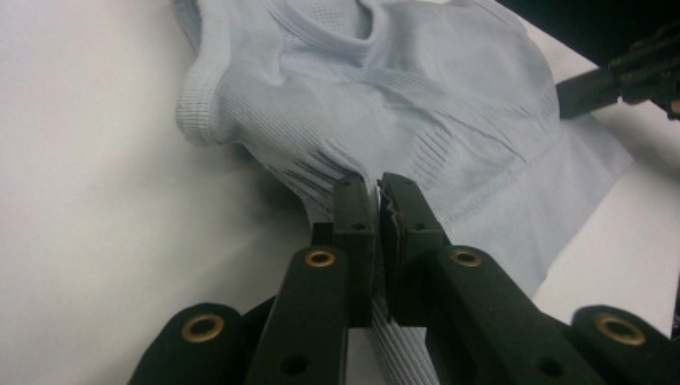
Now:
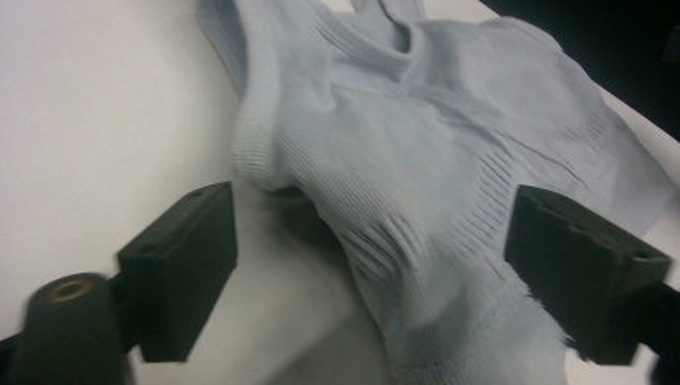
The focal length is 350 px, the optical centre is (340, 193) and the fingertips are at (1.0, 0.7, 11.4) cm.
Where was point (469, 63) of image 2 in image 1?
[425, 42]
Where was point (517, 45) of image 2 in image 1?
[478, 24]
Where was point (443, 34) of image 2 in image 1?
[404, 14]
